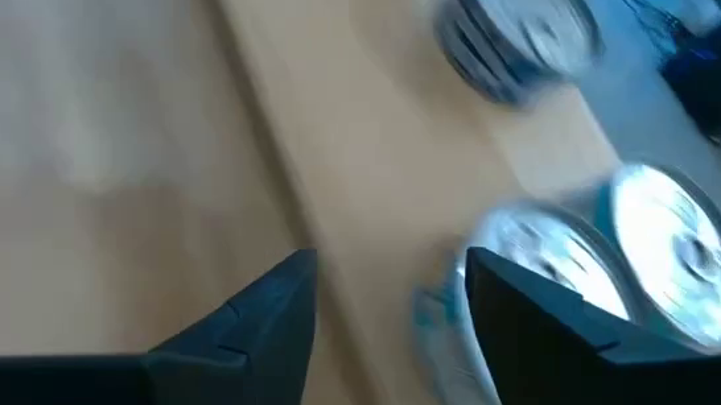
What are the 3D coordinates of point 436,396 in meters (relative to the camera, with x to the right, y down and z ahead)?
(0.027, 0.069, 0.153)

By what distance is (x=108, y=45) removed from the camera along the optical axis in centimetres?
19.9

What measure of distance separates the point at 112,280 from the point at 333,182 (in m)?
0.094

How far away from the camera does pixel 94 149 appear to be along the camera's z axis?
0.180 meters

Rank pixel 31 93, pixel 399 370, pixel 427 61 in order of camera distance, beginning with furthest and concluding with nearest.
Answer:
pixel 427 61, pixel 31 93, pixel 399 370

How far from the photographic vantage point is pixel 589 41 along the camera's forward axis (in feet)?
0.746

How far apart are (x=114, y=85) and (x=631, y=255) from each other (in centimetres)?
23.7

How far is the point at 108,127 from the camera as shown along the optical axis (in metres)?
0.186

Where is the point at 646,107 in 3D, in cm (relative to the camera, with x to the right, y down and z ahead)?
(137.3, -45.7, 204.4)

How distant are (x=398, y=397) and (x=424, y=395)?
0.40 inches

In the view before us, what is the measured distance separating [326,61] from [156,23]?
96mm

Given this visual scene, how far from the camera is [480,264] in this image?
97mm

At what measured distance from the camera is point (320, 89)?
185 mm

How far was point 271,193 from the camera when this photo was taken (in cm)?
20.6

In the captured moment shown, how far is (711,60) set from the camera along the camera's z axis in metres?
2.053

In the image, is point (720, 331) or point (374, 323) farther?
point (720, 331)

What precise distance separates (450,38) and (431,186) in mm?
84

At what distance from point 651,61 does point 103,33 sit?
8.927 ft

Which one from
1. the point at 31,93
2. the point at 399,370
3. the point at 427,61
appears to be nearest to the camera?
the point at 399,370

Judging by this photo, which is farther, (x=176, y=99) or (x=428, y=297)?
(x=176, y=99)

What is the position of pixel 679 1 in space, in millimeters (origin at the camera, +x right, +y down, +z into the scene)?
(1891, -1192, 2506)

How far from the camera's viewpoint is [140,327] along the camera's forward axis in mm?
164

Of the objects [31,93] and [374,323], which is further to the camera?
[31,93]
